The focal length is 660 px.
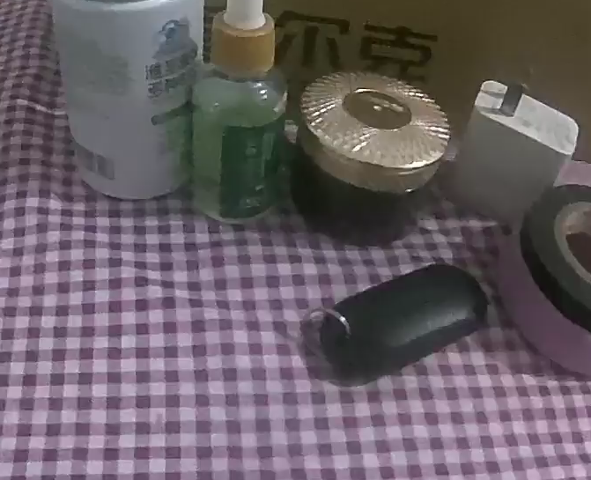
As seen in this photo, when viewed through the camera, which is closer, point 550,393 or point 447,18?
point 550,393

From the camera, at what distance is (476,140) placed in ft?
0.79

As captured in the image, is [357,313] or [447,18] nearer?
[357,313]

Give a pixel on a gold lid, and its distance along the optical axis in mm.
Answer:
[373,147], 226 mm

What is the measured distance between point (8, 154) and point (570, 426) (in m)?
0.25

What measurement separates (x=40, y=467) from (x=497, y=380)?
15.5cm

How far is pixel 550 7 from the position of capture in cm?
24.7

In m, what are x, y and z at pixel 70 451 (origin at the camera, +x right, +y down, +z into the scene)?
(-0.066, 0.062, 0.178)

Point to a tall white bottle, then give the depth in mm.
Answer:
(127, 49), 196 mm

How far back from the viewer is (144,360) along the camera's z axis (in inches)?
8.03

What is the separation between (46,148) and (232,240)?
9.3 centimetres

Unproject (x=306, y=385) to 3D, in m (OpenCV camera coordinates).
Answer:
(0.004, 0.047, 0.209)

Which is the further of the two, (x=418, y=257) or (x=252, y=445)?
(x=418, y=257)

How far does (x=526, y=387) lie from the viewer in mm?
221

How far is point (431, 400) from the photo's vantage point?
214 millimetres

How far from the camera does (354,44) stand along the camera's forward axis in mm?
265

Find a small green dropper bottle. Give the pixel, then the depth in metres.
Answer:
(239, 129), 0.220 metres

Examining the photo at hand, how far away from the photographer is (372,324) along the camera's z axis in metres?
0.20

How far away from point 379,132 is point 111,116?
0.304ft

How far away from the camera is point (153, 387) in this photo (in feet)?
0.65
